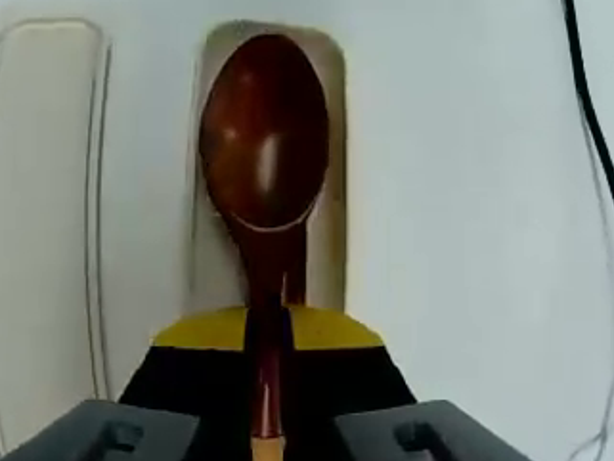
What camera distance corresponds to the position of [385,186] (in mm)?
161

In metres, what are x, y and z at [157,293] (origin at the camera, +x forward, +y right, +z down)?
(0.137, -0.052, 0.024)

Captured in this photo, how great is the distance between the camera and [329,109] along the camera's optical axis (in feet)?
0.512

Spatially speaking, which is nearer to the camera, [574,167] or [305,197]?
[305,197]

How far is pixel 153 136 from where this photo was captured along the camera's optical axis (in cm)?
13.8

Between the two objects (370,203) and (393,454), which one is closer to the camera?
(393,454)

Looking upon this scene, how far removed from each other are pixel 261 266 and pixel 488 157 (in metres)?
0.119

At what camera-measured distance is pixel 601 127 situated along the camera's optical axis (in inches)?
8.02

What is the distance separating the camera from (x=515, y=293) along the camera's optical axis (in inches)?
6.99

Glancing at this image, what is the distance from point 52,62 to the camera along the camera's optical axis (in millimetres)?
127

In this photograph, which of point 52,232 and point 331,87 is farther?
point 331,87

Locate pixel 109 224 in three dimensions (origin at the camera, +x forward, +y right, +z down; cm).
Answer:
(13.4, -7.0, 0.1)

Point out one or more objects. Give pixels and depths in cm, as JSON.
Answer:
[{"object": "lid", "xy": [35, 247], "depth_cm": 12.6}, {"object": "wooden spoon", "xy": [266, 153], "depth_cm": 12.5}]

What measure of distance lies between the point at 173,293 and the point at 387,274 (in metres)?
0.081

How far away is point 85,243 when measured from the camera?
0.429 feet

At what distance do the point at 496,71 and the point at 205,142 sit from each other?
0.498ft

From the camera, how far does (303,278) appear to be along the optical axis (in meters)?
0.137

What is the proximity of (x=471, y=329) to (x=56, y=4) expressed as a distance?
0.231m
